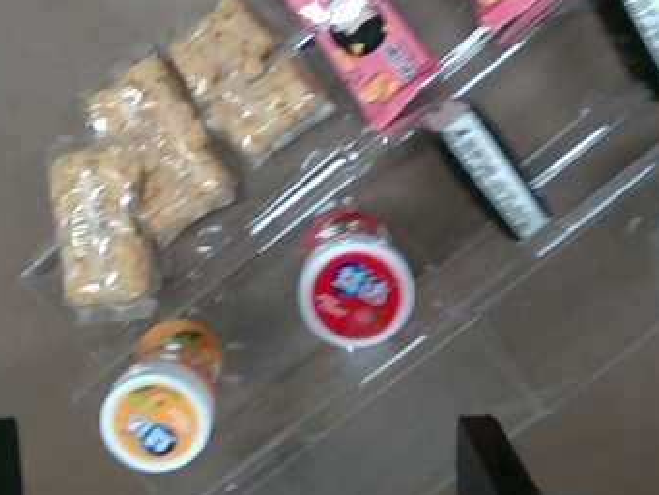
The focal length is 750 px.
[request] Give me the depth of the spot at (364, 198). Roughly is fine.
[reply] 530 mm.
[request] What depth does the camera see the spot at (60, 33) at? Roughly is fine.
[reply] 496 mm.
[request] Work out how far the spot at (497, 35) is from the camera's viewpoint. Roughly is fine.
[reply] 496 mm.
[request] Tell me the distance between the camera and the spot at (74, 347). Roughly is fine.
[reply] 556 mm.
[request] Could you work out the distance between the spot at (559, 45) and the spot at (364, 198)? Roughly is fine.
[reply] 170 mm.
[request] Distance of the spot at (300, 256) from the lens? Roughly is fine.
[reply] 540 mm.
